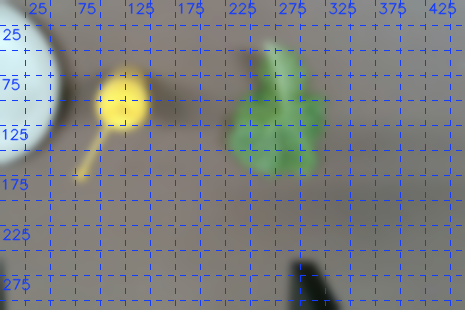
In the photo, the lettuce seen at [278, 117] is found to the right of the gripper.
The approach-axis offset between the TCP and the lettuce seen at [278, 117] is 16 in.
